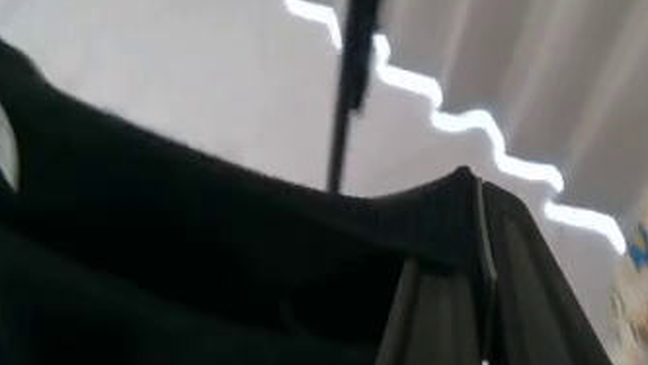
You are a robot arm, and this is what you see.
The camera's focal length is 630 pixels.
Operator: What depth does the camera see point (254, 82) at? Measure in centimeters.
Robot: about 155.3 cm
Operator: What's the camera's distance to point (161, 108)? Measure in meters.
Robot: about 1.471 m
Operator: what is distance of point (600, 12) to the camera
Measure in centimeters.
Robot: about 108.6 cm
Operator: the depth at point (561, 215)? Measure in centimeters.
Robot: about 137.6 cm
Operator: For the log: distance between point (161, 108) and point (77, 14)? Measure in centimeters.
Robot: about 36.3 cm
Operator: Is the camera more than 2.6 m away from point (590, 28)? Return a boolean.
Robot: false
